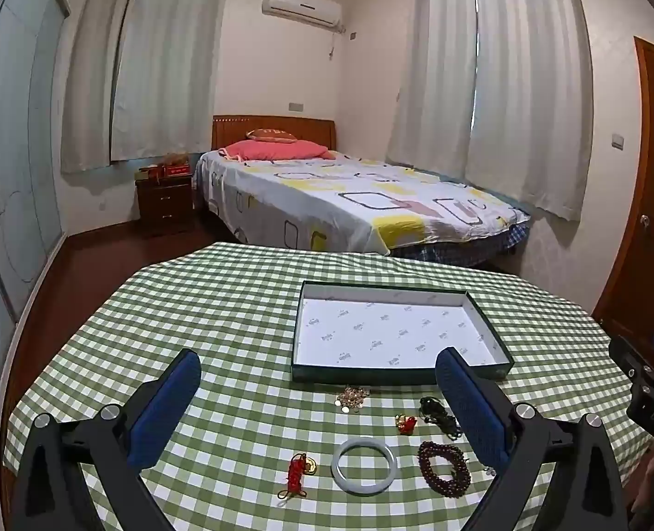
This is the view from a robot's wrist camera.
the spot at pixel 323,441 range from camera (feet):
1
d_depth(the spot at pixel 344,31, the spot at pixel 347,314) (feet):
6
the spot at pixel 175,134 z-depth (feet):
6
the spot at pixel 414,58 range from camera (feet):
6
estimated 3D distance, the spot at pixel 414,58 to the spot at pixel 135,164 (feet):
8
